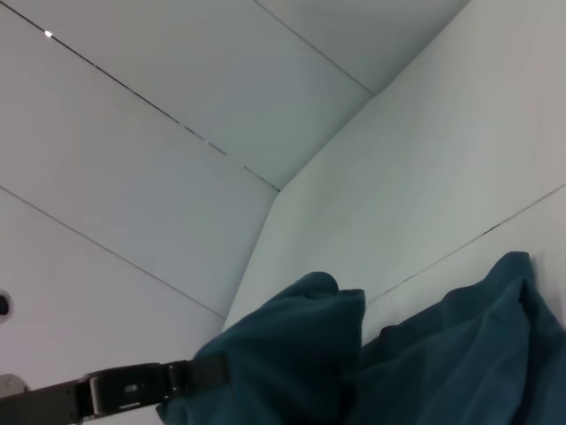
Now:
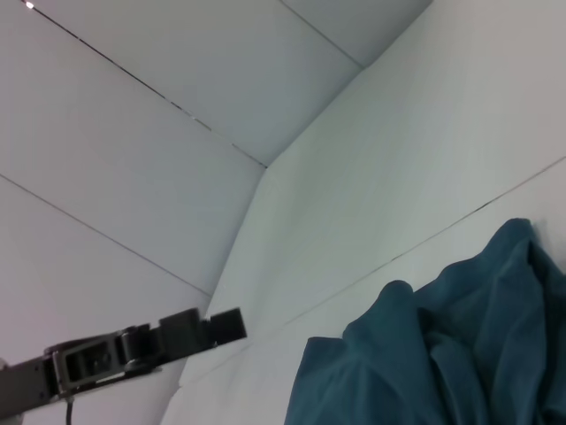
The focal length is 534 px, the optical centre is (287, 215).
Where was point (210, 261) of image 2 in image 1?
[223, 283]
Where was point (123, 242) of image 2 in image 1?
[137, 264]
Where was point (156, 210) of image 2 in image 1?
[170, 232]
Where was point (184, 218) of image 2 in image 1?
[197, 240]
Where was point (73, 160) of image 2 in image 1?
[91, 184]
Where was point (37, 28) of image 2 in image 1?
[57, 57]
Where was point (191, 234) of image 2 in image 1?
[204, 256]
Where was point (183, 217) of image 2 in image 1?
[196, 239]
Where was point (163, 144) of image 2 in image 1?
[177, 168]
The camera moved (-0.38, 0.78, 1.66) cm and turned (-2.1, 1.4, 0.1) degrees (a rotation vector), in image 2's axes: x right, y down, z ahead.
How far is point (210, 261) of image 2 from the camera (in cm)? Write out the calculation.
Match in image 1: (223, 283)
Lens distortion: small
With the camera's turn undone = (223, 283) rotated by (2.1, -1.4, -0.1) degrees = (210, 264)
Disparity in y = 264 - 261 = 3 px, too small to triangulate
Depth by eye ≈ 119.3 cm
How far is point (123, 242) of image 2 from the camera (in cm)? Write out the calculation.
Match in image 1: (137, 264)
Lens distortion: small
With the camera's turn undone = (137, 264) rotated by (2.1, -1.4, -0.1) degrees = (123, 245)
Disparity in y = 245 - 242 = 3 px, too small to triangulate
Depth by eye ≈ 110.2 cm
